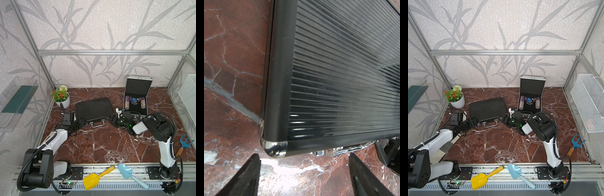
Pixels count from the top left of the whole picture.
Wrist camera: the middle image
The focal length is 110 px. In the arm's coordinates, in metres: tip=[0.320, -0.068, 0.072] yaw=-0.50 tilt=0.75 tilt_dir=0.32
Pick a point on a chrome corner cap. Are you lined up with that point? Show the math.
Chrome corner cap: pixel (275, 150)
Spot straight below the gripper: (285, 140)
Offset right in the image ~ -0.032 m
Offset up in the image ~ 0.015 m, ignoring height (the point only appears below the landing spot because of the viewpoint)
Image right, in the arm's axes = (cos(yaw), sin(yaw)) = (cos(-0.50), sin(-0.50)) = (0.878, -0.479)
Image up, in the arm's axes = (-sin(yaw), cos(yaw)) = (0.479, 0.878)
Move = offset right * image right + offset up * image up = -0.032 * (0.878, -0.479) + 0.015 * (0.479, 0.878) = (-0.021, 0.028) m
New position = tip + move = (0.320, -0.068) + (-0.021, 0.028) = (0.299, -0.040) m
Distance to move = sqrt((-0.021)**2 + 0.028**2) = 0.035 m
Lined up (within 0.02 m)? 0.035 >= 0.02, so no
